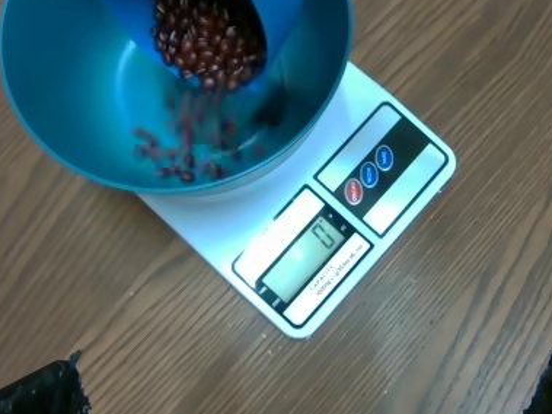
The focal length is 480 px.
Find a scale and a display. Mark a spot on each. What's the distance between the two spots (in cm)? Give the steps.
Scale: at (293, 233), depth ≈ 28.3 cm
Display: at (293, 270), depth ≈ 28.0 cm
Offset in the image plane ≈ 2.1 cm
Depth offset = 28.3 - 28.0 = 0.3 cm
Total distance = √(offset in the image plane² + depth offset²) = √(2.1² + 0.3²) = 2.1 cm
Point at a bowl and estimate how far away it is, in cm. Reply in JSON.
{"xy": [89, 88], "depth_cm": 27.0}
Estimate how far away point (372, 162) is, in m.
0.291
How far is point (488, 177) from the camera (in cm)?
30.9
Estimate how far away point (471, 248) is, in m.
0.299
